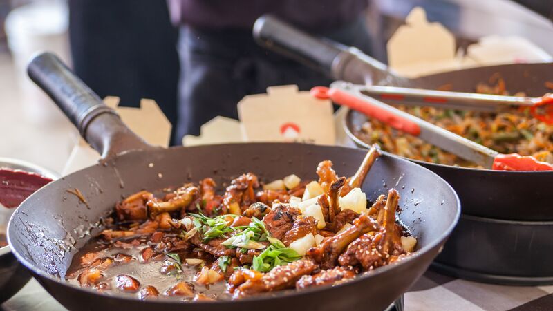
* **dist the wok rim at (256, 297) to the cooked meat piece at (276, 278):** 6.0 cm.
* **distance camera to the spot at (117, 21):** 161.5 cm.
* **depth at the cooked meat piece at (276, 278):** 67.1 cm.
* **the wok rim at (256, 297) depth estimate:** 61.2 cm.
